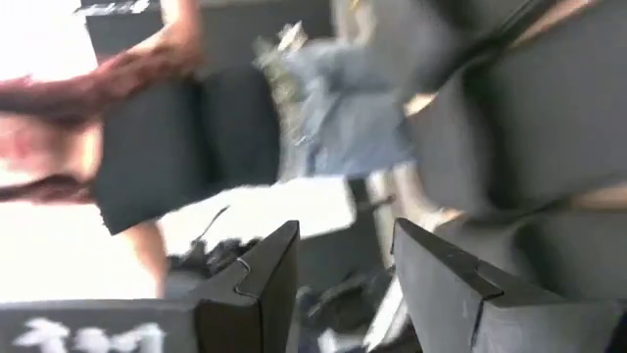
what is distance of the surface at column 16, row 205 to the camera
23.7 in.
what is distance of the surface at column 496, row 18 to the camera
7.8 in.
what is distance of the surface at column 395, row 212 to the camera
80.3 in.
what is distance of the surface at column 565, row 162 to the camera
6.8 in.
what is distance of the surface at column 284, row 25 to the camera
85.2 in.
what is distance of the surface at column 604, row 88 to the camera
5.9 in.
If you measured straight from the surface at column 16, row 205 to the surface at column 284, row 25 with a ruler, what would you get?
76.5 in.
